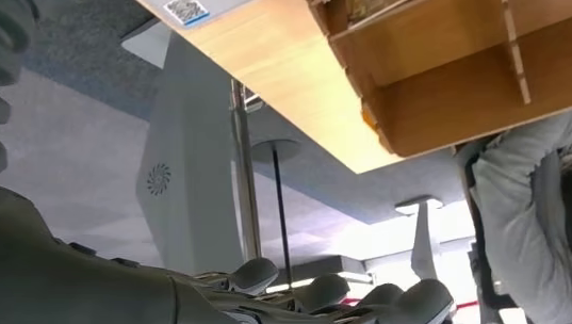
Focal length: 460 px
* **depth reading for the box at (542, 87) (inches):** 11.7
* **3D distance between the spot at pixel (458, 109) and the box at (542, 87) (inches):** 2.2
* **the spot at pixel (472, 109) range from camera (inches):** 12.5
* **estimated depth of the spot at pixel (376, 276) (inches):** 247.8
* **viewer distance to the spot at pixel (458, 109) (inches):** 12.7
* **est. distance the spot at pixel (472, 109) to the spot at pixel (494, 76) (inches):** 1.1
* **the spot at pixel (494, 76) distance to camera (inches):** 12.4
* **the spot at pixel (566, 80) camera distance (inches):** 11.5
